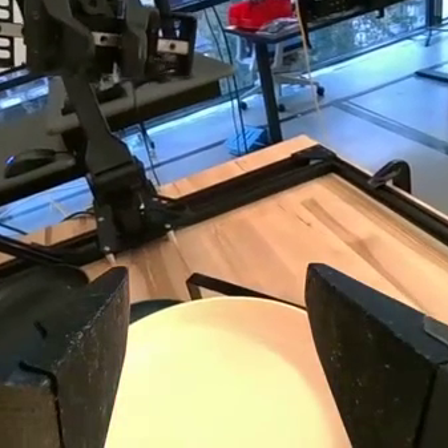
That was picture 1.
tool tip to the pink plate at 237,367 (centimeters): 18
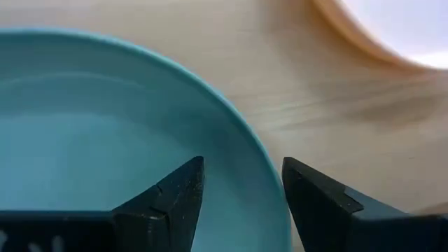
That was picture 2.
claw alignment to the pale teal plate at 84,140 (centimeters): left: 7 and up: 2
